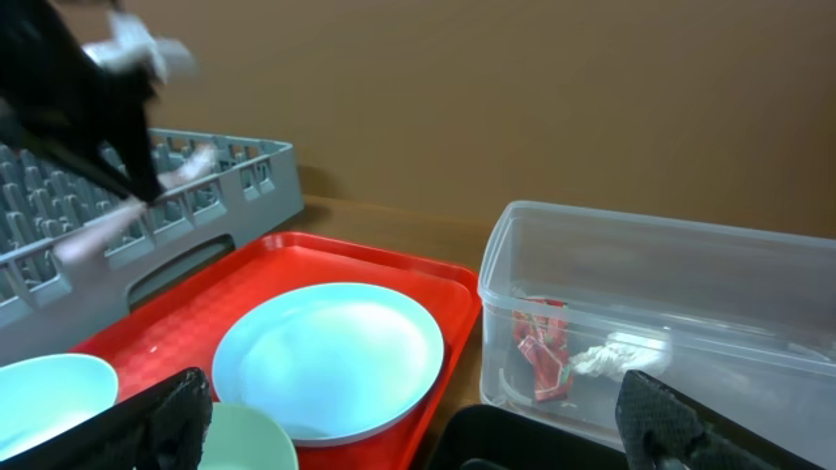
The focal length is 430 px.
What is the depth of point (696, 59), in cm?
46.5
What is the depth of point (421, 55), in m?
0.57
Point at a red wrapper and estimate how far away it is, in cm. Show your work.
Pixel: (538, 330)
Edge pixels: (525, 356), (566, 352)
Size in the image = √((566 - 525)² + (356 - 352)²) = 41 px
Physical size ≈ 2.8 cm
Distance from the camera = focal length · physical size / size in the image = 430 · 2.8 / 41 = 29.4 cm
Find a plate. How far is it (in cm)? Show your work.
Pixel: (329, 358)
Edge pixels: (213, 364), (440, 364)
Size in the image = 440 - 213 = 227 px
Physical size ≈ 17.8 cm
Distance from the camera = focal length · physical size / size in the image = 430 · 17.8 / 227 = 33.7 cm
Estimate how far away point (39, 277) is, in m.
0.34
